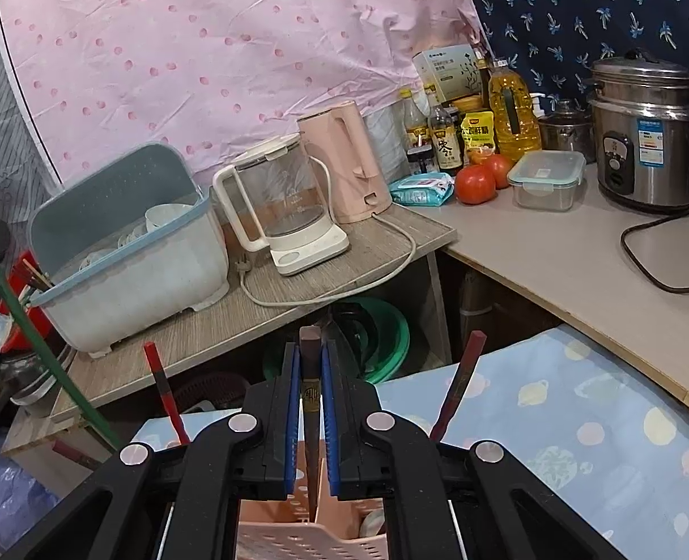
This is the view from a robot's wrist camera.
The pink holder at x=310, y=544 from the brown chopstick at x=310, y=346, distance in centimeters? Just the number.
16.4
How far is the surface at x=229, y=500 from the surface at x=574, y=161 in centimeters? Just the number.
75.1
Tell me how far into the scene the brown chopstick at x=310, y=346 sits, measured from the camera. I need it in centimeters. Just the number.
11.2
Can you tell how far the pink holder at x=310, y=544 is from the camera in centimeters? Just the number.
17.9
At what distance from the camera does the surface at x=183, y=174 appear in centimeters? Just the number.
60.0
Figure out whether the surface at x=236, y=182 or the surface at x=420, y=69 is nearer the camera.
surface at x=236, y=182
Which is closer to where the photo was taken from, the surface at x=229, y=500 or the surface at x=548, y=206?
surface at x=229, y=500
Would the surface at x=574, y=161 be more than 100 cm from the camera in this shot? Write 1 for yes and 0 for no.
0
